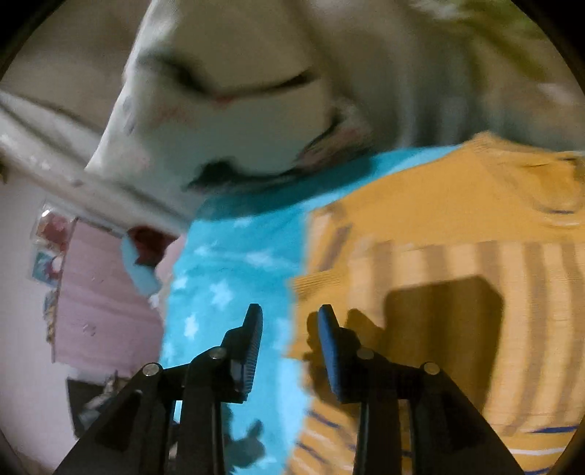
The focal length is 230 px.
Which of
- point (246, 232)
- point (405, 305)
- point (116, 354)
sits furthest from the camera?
point (116, 354)

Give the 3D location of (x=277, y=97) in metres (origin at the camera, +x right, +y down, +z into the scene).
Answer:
(-0.009, -0.116, 0.141)

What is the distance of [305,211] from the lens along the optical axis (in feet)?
0.881

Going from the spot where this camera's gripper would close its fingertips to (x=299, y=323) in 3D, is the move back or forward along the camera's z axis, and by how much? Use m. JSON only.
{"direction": "forward", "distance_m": 0.060}

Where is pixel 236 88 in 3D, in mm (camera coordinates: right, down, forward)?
(-37, -112, 122)

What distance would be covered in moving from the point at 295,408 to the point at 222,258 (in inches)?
9.65

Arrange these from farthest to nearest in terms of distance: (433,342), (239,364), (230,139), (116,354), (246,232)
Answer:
(116,354)
(246,232)
(230,139)
(433,342)
(239,364)

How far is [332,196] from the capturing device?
9.76 inches

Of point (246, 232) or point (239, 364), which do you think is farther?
point (246, 232)

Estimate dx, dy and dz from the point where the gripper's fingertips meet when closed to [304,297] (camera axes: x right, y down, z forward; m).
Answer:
(0.011, 0.003, 0.062)

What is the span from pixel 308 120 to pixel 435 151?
0.135 meters

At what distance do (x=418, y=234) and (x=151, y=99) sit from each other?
22.1 cm

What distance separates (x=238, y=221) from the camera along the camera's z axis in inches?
14.14

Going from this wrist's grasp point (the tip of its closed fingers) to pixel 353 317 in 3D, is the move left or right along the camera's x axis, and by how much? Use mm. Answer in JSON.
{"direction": "right", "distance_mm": 46}

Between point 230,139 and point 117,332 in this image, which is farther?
point 117,332

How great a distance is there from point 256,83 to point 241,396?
0.586 feet

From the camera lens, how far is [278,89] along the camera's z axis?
0.134 meters

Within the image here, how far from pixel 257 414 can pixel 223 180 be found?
0.913ft

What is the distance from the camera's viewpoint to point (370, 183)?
0.202 meters

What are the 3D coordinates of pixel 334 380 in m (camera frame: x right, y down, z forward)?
(0.016, 0.046, 0.071)

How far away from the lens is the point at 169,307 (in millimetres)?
440

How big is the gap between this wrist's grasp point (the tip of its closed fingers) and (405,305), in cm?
7.8

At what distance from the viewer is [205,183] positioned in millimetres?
252

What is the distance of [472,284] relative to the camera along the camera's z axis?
112mm

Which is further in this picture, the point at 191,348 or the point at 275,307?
the point at 191,348

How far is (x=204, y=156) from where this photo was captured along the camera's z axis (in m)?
0.194

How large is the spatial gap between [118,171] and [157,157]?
0.298 feet
